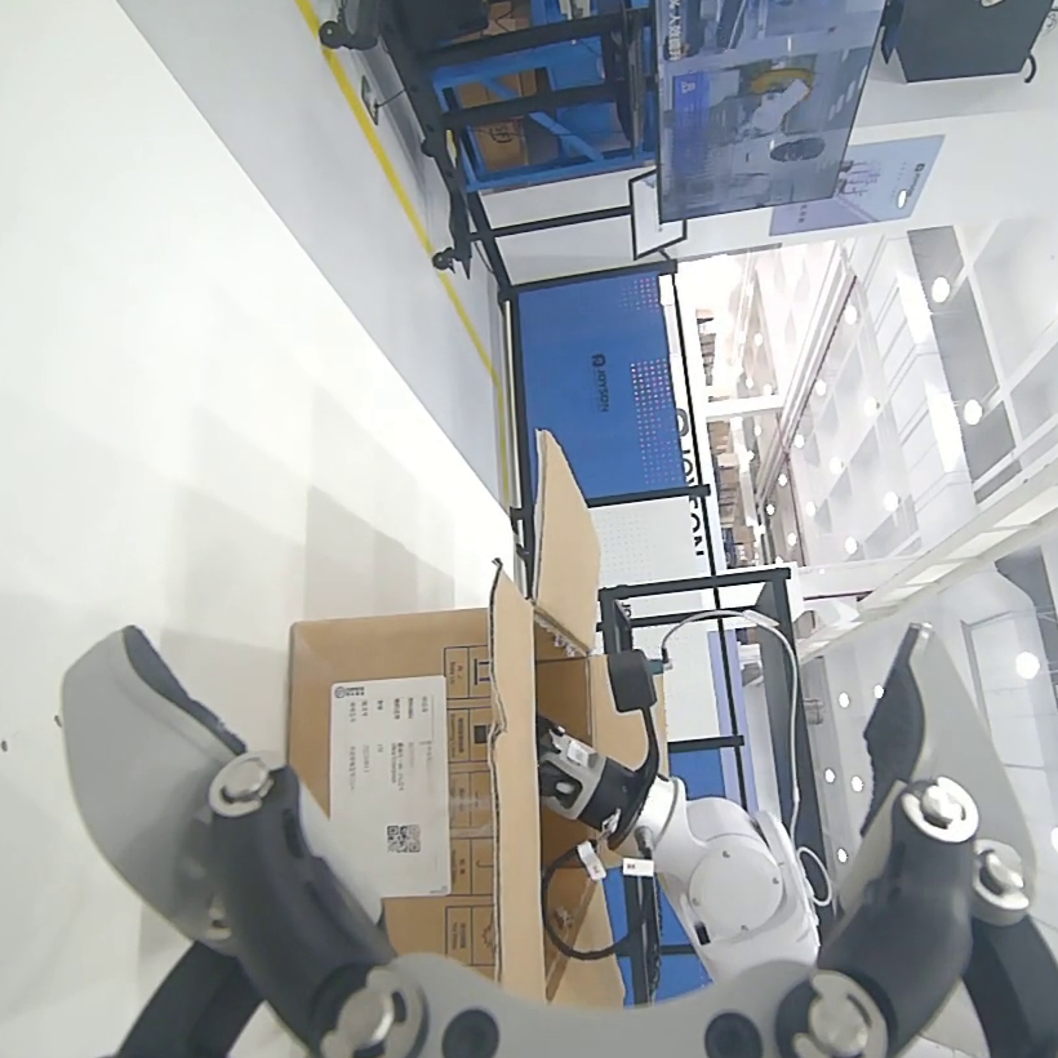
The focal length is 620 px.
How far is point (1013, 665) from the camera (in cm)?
489.8
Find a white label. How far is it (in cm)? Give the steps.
Position in the image: (387, 772)
Edges: (385, 680), (392, 897)
Span in pixels = √((392 - 385)² + (897 - 680)²) = 217 px
Actual span ≈ 12.4 cm
Depth = focal length × actual span / span in pixels = 620 × 12.4 / 217 = 35.4 cm
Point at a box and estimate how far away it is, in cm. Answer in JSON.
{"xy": [410, 715], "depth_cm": 36.5}
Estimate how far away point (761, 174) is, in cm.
266.1
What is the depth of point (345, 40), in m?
1.779
